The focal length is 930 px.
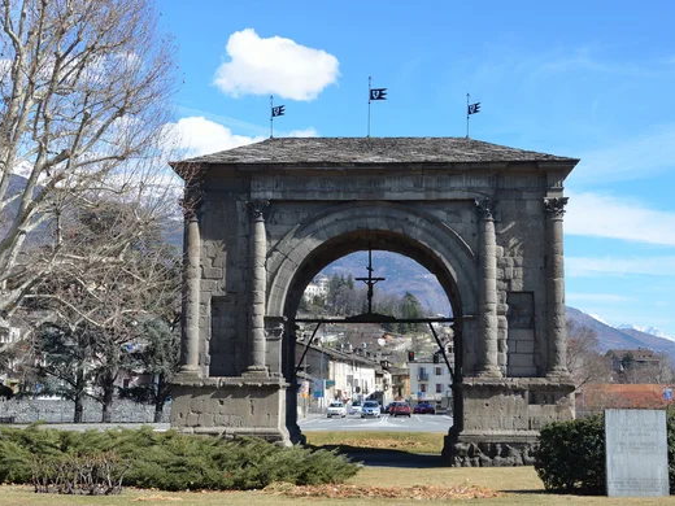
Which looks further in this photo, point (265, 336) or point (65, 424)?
point (65, 424)

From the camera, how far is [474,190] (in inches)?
1058

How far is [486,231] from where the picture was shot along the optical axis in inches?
1045

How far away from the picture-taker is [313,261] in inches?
1187

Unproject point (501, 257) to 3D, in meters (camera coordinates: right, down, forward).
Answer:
(4.74, 0.13, 26.79)

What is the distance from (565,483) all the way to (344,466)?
14.7ft

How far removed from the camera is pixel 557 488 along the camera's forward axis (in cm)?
1812

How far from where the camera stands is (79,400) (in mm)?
49891

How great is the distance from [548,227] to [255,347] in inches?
356

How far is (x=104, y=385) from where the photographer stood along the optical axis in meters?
50.5

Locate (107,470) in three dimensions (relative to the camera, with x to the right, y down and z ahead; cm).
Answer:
(-390, 368, 1574)

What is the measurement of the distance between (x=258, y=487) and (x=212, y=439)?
2672 millimetres

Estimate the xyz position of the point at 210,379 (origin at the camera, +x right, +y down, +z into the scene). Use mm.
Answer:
(-3566, 3566, 26192)

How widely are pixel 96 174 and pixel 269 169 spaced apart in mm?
6742

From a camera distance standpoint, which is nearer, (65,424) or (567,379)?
(567,379)

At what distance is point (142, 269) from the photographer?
29050mm

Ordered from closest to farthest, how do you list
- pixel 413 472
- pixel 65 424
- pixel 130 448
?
1. pixel 130 448
2. pixel 413 472
3. pixel 65 424

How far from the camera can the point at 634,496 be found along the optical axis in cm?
1624

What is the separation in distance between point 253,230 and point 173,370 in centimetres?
2549

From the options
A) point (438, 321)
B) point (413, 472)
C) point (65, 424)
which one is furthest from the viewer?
point (65, 424)

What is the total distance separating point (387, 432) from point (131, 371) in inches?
772

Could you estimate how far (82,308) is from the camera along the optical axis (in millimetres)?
24742
